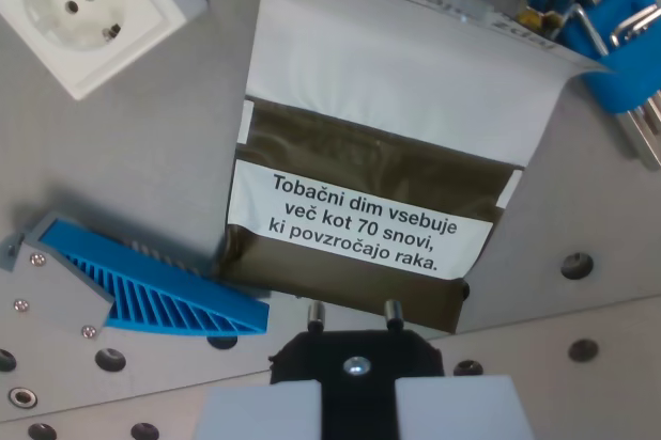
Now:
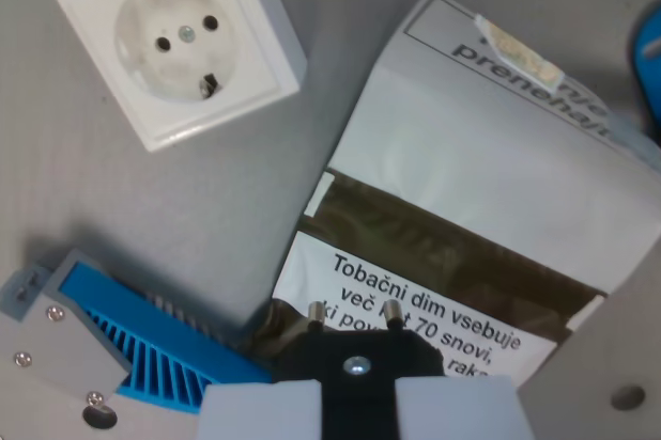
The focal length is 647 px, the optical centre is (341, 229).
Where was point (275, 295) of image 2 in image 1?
[229, 221]
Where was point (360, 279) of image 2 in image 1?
[300, 193]
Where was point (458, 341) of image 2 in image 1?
[399, 234]
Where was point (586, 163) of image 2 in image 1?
[470, 48]
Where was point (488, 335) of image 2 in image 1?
[425, 225]
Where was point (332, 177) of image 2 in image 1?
[252, 104]
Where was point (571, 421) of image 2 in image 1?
[528, 297]
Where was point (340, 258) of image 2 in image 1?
[279, 178]
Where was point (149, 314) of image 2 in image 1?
[124, 254]
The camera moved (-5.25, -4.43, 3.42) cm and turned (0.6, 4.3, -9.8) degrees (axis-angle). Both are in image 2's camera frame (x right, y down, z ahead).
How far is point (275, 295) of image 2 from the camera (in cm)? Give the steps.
In image 1: (229, 221)
Lens distortion: small
Without the rotation = (229, 221) rotated by (-0.6, -4.3, 9.8) degrees = (181, 204)
Shift in x = 181 - 275 = -94 px
Pixels from centre = 181 - 341 = -160 px
Depth = (focal length * move right - pixels from centre * move ahead) / shift = (647 * (-5.25) - (-160) * 3.42) / (-94) = (-3396.75 - (-547.2)) / (-94) = -2849.55 / (-94) = 30.3 cm
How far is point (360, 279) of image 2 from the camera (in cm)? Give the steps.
In image 1: (300, 193)
Lens distortion: small
Without the rotation = (300, 193) rotated by (-0.6, -4.3, 9.8) degrees = (257, 189)
Shift in x = 257 - 360 = -103 px
Pixels from centre = 257 - 341 = -84 px
Depth = (focal length * move right - pixels from centre * move ahead) / shift = (647 * (-5.25) - (-84) * 3.42) / (-103) = (-3396.75 - (-287.28)) / (-103) = -3109.47 / (-103) = 30.2 cm
